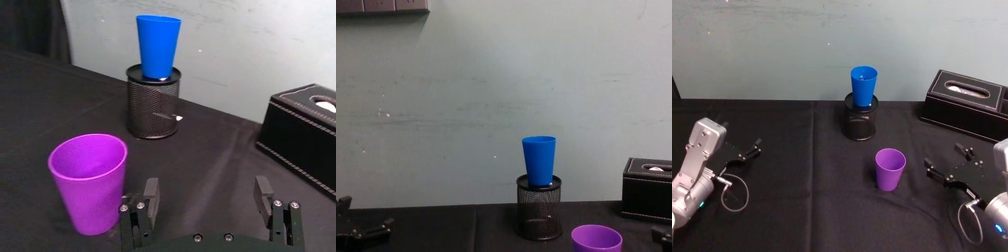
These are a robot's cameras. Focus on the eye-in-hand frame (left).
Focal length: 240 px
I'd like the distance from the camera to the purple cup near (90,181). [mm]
Somewhere near 175 mm.
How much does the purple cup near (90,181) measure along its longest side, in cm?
I'd say 9.3 cm.
